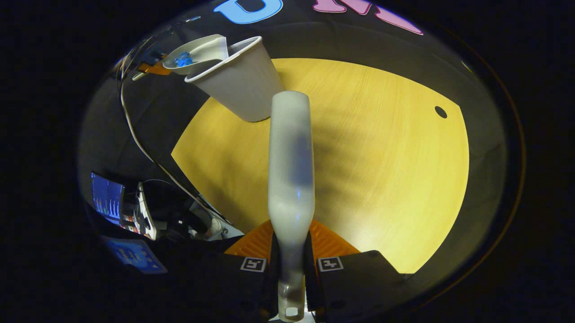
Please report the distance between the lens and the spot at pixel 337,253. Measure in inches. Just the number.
3.1
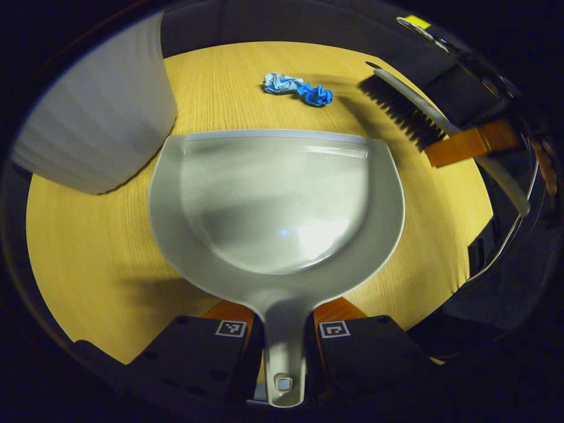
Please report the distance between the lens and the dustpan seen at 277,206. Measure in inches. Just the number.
6.4
